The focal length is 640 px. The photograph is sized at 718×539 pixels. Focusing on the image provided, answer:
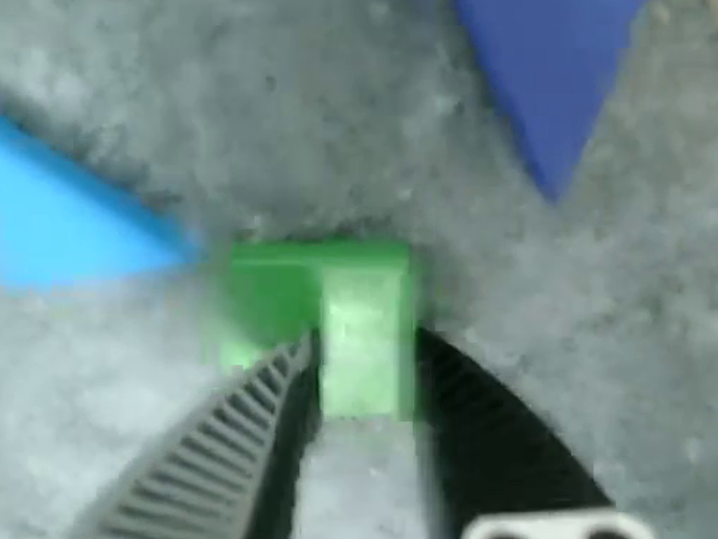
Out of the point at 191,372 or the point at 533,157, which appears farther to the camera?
the point at 191,372

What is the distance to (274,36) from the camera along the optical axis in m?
0.100

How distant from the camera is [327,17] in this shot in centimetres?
9.9

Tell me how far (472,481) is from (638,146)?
2.48 inches

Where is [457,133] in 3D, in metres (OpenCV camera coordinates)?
(0.017, -0.023, 0.107)

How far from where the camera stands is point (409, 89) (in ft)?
0.339

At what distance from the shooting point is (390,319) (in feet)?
0.358

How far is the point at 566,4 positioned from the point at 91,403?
0.113 meters

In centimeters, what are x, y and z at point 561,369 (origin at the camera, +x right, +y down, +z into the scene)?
(4.0, 2.0, 12.8)

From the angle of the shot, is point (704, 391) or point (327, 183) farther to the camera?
point (704, 391)

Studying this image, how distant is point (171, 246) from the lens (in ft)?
0.354

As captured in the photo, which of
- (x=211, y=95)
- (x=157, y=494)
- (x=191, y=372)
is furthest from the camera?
(x=191, y=372)

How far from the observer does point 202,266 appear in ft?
0.387

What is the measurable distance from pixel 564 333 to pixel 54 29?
4.06 inches

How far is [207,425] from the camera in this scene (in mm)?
97

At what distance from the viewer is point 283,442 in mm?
98

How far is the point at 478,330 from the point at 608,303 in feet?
0.082

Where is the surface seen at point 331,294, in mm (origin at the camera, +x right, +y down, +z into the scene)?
(-5, 4, 109)

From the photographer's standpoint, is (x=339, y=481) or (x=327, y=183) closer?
(x=327, y=183)

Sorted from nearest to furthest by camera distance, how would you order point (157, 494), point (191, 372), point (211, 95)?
1. point (157, 494)
2. point (211, 95)
3. point (191, 372)

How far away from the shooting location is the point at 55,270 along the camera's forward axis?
10.9 centimetres

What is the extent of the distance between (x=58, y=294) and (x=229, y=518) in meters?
0.061
